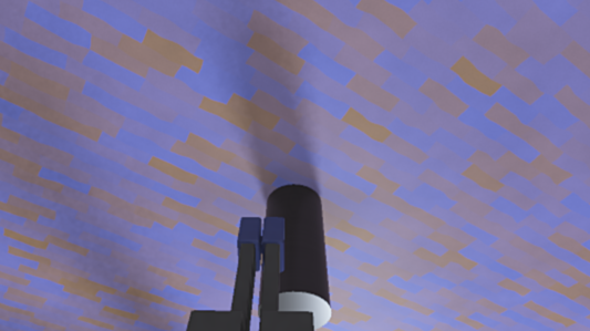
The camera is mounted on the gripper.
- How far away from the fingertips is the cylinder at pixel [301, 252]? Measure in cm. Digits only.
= 7.0
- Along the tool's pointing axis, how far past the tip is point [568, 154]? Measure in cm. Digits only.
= 9.6
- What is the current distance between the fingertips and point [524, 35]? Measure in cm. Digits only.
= 17.9
